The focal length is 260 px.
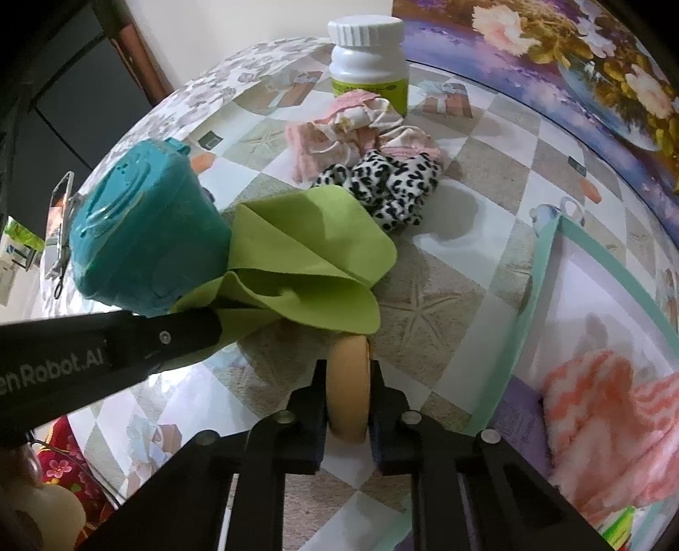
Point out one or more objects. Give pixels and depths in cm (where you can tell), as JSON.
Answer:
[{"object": "bench", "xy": [441, 263], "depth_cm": 14.3}, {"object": "white pill bottle", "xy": [366, 55]}, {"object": "leopard-print scrunchie", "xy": [382, 182], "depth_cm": 12.8}, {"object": "pink floral scrunchie", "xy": [361, 126], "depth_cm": 13.7}, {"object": "pink-and-white fluffy cloth", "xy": [611, 407]}, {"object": "lime-green cloth", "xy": [314, 254], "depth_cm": 11.6}]

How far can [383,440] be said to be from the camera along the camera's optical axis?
69mm

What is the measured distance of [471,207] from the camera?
0.502ft

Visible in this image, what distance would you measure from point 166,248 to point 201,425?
10.5 cm

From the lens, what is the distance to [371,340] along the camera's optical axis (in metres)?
0.13

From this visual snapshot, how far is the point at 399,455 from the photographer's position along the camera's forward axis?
0.209 ft

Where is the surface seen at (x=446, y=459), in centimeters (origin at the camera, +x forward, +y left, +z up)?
(5.6, -2.7, -4.3)

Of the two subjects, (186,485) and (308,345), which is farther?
(308,345)

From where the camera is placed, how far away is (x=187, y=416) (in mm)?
130

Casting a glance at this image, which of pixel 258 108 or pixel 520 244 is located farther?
pixel 258 108

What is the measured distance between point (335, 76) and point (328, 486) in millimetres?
256

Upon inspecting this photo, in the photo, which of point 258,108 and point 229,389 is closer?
point 229,389

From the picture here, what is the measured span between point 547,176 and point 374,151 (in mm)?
163

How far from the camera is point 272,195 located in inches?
6.82

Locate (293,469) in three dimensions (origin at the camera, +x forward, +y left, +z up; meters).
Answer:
(0.063, 0.015, -0.050)

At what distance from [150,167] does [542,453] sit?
8.76 inches

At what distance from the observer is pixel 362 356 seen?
9.4 centimetres

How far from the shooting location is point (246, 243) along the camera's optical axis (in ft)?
0.40
